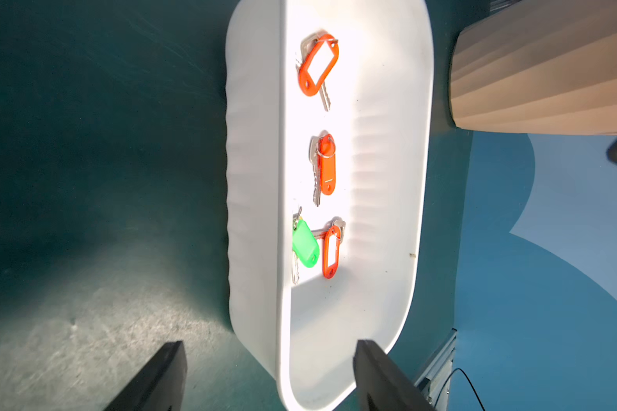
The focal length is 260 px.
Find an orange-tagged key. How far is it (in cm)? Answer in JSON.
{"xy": [326, 146], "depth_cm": 21.1}
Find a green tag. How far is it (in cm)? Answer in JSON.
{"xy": [305, 246], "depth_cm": 20.9}
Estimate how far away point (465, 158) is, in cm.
51.9
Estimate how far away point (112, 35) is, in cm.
11.8
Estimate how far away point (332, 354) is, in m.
0.191
